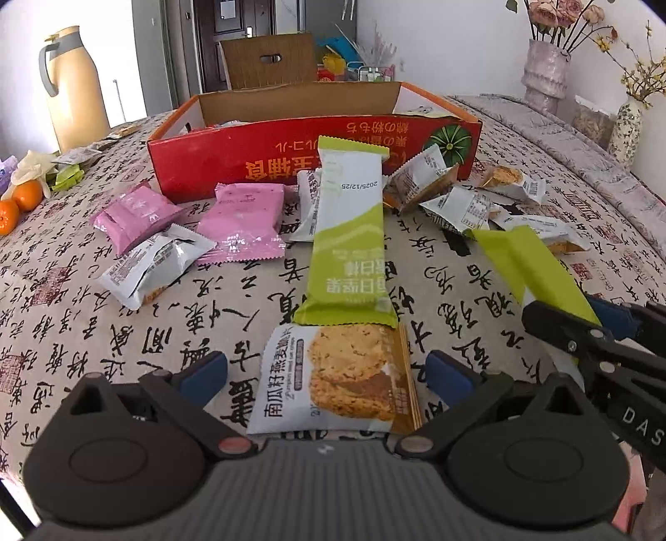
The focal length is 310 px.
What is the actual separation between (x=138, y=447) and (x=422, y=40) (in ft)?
6.278

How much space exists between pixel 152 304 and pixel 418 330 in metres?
0.167

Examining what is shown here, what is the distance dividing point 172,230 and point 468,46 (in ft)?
4.598

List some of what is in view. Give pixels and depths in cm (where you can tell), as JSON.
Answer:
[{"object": "cream thermos jug", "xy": [70, 87]}, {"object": "open red box", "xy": [291, 141], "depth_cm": 24.8}]

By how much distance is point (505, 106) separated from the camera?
62.6 centimetres

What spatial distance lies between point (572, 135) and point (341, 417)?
0.760m

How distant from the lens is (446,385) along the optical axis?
11.2 centimetres

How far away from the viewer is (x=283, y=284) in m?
0.195

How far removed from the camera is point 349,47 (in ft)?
6.768

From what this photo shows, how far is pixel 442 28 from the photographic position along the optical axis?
1073 millimetres

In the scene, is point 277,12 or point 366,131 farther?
point 277,12

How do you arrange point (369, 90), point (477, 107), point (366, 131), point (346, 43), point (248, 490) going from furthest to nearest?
point (346, 43) > point (477, 107) > point (369, 90) > point (366, 131) > point (248, 490)

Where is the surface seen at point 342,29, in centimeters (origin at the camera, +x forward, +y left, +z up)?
(226.2, -14.8, 236.8)

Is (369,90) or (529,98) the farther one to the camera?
(529,98)

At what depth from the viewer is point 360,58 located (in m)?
2.047

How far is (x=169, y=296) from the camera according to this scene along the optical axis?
18.8 centimetres

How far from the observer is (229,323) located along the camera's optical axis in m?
0.173

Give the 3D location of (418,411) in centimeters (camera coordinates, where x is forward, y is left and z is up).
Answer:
(13.0, -4.2, -6.1)
